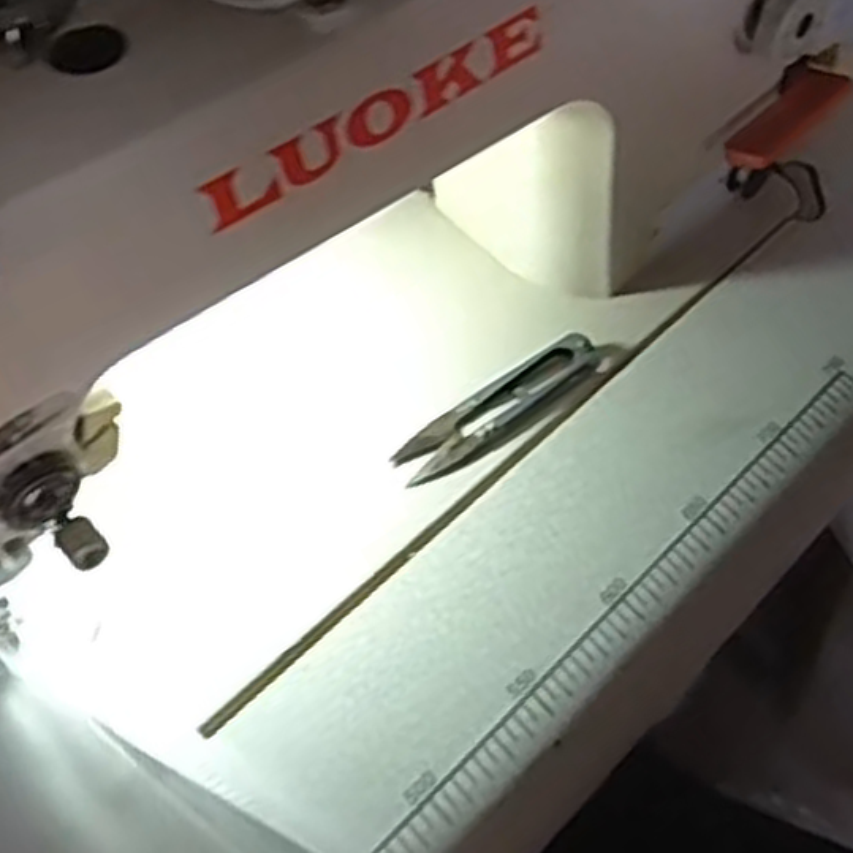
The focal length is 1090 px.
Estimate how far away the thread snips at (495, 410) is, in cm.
47.5
